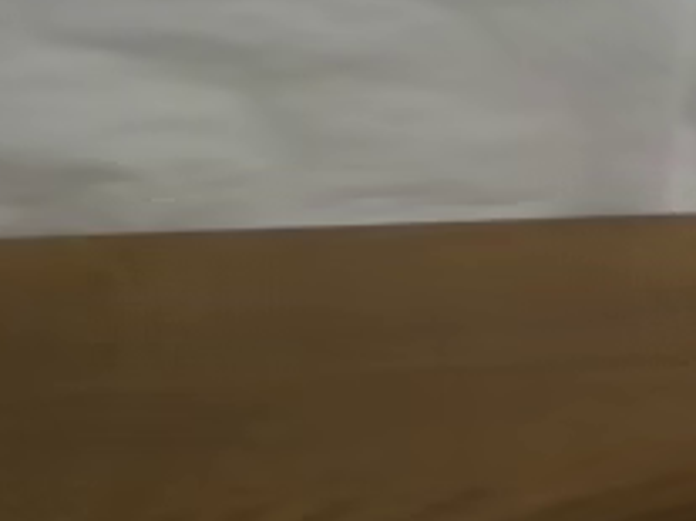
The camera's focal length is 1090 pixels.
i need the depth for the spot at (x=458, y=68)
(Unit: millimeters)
about 625 millimeters

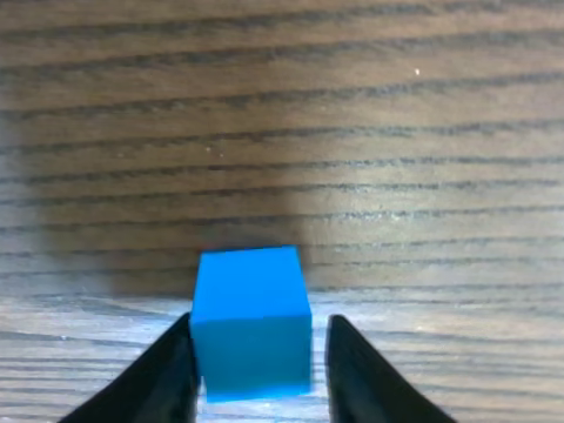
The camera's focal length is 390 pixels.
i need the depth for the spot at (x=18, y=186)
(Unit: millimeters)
about 90 millimeters

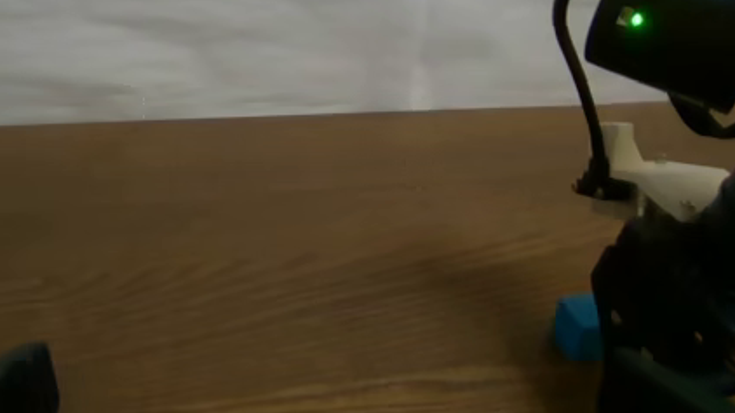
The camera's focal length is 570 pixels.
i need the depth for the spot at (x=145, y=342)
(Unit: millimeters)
about 337 millimeters

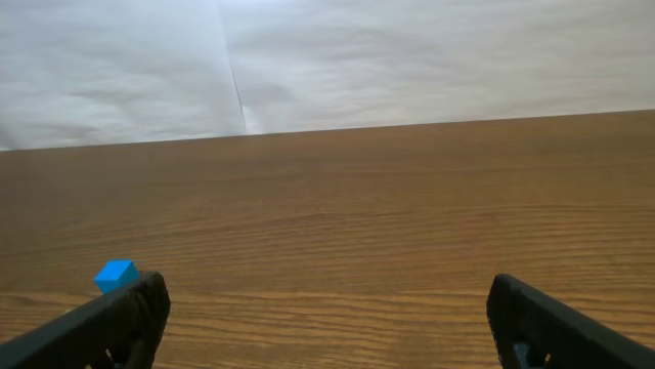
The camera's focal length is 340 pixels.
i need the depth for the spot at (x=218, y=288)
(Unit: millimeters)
about 336 millimeters

